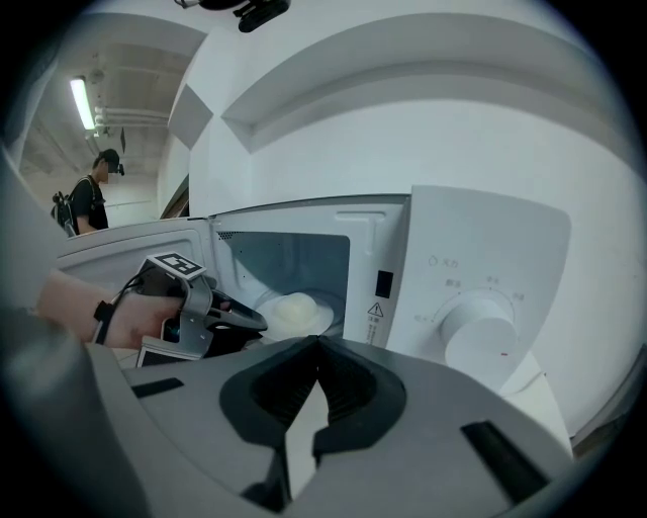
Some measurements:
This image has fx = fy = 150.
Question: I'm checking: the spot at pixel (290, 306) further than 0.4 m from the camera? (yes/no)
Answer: No

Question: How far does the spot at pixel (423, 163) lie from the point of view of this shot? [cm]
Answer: 28.6

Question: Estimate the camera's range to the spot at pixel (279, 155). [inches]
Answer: 19.5

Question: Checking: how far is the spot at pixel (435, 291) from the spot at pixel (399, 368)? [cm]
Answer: 4.3

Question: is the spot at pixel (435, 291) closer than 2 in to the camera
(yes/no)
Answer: No

